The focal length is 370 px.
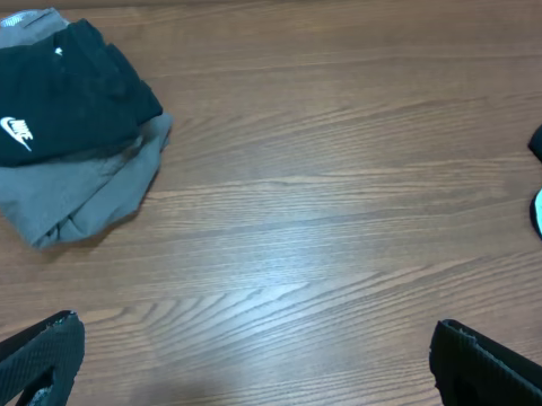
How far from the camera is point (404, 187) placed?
588 mm

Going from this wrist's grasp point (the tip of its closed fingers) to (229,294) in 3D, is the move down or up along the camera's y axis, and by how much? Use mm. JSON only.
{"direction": "down", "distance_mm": 91}

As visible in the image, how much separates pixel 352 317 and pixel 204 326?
0.20m

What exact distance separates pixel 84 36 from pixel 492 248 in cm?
65.1

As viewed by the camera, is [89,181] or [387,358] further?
[387,358]

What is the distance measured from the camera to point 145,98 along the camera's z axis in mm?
462

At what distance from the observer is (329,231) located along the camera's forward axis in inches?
21.53

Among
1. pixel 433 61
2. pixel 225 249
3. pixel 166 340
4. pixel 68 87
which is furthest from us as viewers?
pixel 433 61

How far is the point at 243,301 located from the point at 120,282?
0.17 m

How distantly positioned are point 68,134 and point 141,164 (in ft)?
0.34

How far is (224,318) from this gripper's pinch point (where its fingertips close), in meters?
0.41

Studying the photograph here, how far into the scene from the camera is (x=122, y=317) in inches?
18.58

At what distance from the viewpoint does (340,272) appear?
0.53m

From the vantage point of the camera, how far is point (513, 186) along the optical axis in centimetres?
61.2

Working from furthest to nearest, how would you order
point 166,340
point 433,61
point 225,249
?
point 433,61
point 225,249
point 166,340

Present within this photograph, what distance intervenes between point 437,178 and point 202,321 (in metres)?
0.43

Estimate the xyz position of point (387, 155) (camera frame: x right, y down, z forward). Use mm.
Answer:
(191, -79, 606)

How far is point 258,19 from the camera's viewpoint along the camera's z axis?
680 millimetres

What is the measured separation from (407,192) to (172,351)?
41.7 cm

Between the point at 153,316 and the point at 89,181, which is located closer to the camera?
the point at 89,181

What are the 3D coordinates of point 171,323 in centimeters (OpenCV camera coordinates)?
(-13.2, 15.8, 47.7)

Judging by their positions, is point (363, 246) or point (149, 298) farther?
point (363, 246)

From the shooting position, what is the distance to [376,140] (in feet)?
2.02

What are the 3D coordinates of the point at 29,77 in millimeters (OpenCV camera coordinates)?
(-289, -151, 428)

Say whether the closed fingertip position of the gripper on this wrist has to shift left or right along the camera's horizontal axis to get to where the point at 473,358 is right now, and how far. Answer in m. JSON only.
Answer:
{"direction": "right", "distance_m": 0.047}

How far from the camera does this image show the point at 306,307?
0.50 m

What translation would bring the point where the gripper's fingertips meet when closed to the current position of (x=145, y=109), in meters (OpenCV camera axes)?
(-0.155, -0.151, 0.362)
